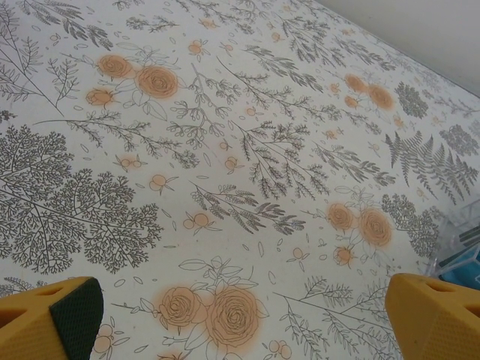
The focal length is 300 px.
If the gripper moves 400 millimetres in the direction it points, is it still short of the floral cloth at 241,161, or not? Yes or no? no
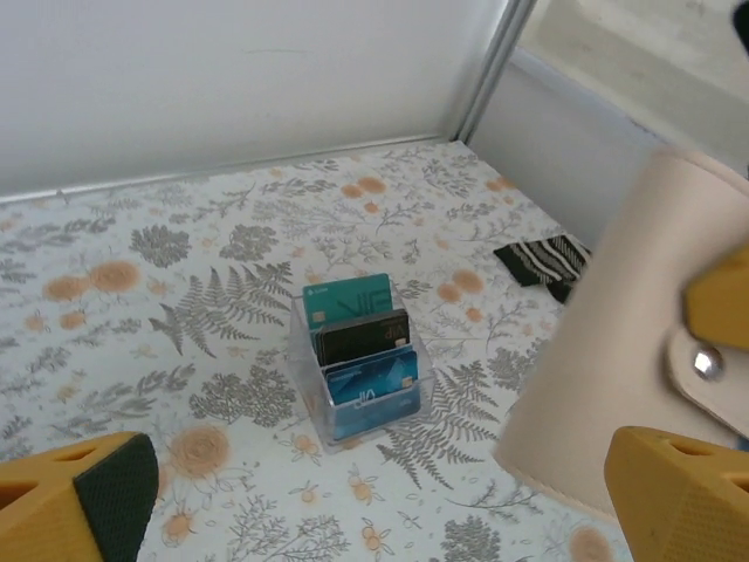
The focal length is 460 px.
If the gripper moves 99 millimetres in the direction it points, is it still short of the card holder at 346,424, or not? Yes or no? yes
